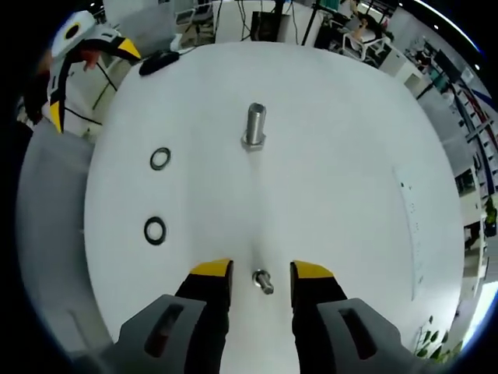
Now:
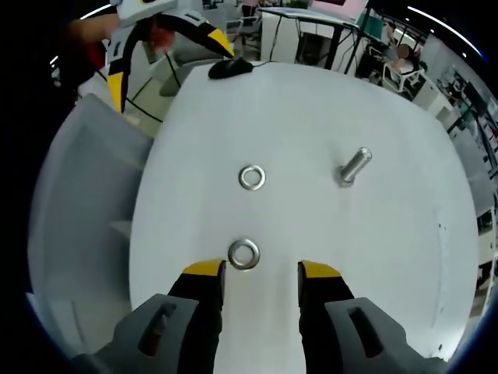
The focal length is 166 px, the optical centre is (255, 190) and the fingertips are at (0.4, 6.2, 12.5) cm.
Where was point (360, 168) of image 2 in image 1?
[261, 127]
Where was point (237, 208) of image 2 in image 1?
[150, 188]
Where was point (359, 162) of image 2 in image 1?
[255, 120]
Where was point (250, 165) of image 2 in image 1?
[161, 148]
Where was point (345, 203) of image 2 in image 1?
[255, 168]
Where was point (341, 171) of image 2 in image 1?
[246, 135]
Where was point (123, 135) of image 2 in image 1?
[72, 147]
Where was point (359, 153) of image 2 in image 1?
[250, 111]
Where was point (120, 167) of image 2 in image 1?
[73, 175]
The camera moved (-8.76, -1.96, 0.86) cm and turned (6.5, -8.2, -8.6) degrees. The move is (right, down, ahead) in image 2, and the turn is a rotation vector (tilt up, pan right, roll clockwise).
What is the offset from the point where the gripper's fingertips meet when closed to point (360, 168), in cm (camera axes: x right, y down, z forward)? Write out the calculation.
Same point in image 1: (261, 127)
Lens distortion: too large to triangulate
Depth by eye ≈ 17.3 cm
Right of the camera ≈ 13.0 cm
Down from the camera ≈ -2.7 cm
From the fingertips = (right, down, depth) - fingertips = (13.0, -2.7, 17.3) - (0.4, 6.2, 12.5) = (12.6, -8.9, 4.8) cm
Would the fingertips close on that exact spot? no
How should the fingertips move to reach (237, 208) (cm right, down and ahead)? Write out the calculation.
Same point in image 1: (150, 188)
Lens distortion: too large to triangulate
Depth by eye ≈ 19.3 cm
Right of the camera = (x - centre x) × depth / focal length = (237 - 255) × 19.3 / 166 = -2.1 cm
Down from the camera = (y - centre y) × depth / focal length = (208 - 190) × 19.3 / 166 = 2.1 cm
From the fingertips = (right, down, depth) - fingertips = (-2.1, 2.1, 19.3) - (0.4, 6.2, 12.5) = (-2.5, -4.1, 6.8) cm
Would the fingertips close on that exact spot? no
